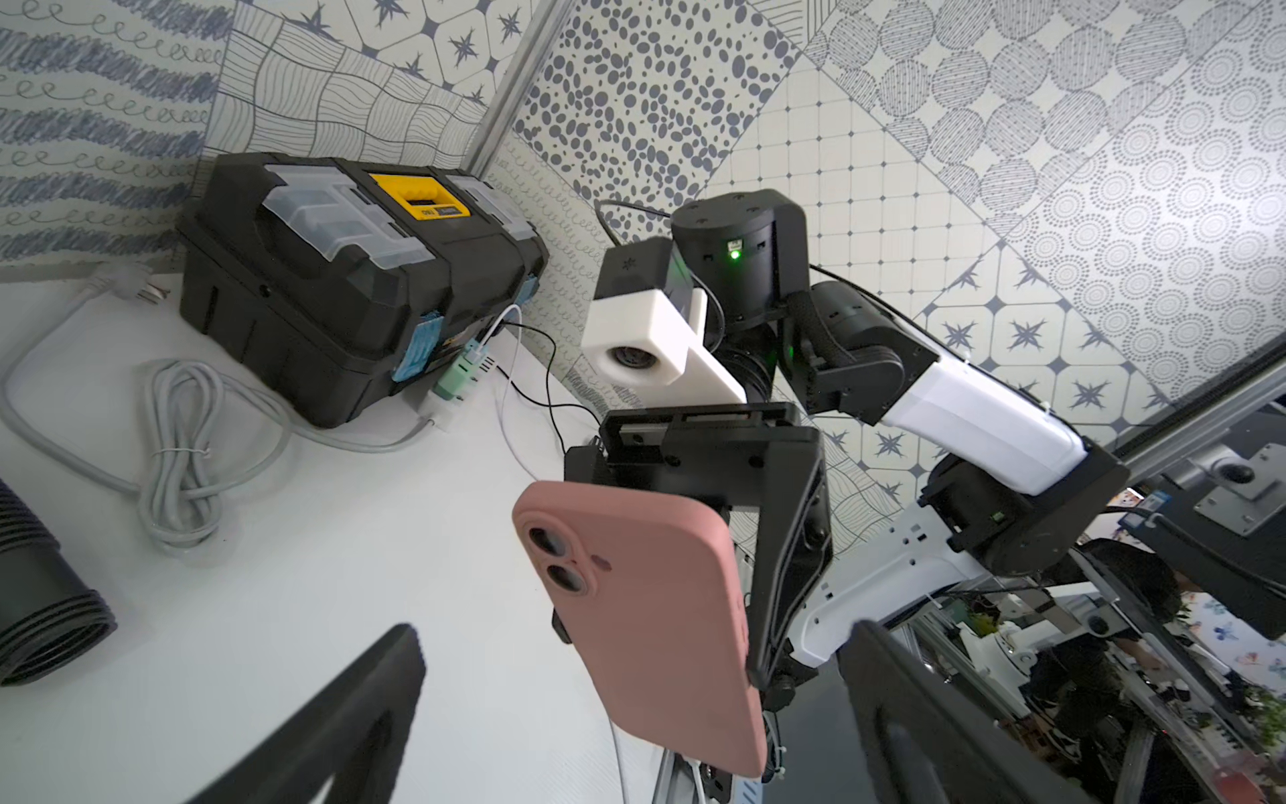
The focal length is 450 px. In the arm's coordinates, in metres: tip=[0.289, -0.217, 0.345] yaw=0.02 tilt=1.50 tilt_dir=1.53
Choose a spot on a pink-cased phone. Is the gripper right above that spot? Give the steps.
Pink-cased phone: pixel (631, 554)
Where the gripper would land: below the image
Offset right in the image ≈ 0.012 m
Offset up in the image ≈ 0.040 m
Image right, in the arm's axes = (cos(yaw), sin(yaw)) = (cos(0.02), sin(0.02)) = (1.000, 0.020)
Image up, in the arm's axes = (-sin(yaw), cos(yaw)) = (-0.020, 1.000)
Move = offset right × image right + offset up × image up = 0.012 × (1.000, 0.020) + 0.040 × (-0.020, 1.000) = (0.011, 0.040) m
Goal = tip + move = (0.289, -0.217) + (0.011, 0.040) = (0.300, -0.177) m
Length of the move = √(0.011² + 0.040²) = 0.041 m
Lined up (within 0.02 m)? 0.041 ≥ 0.02, so no
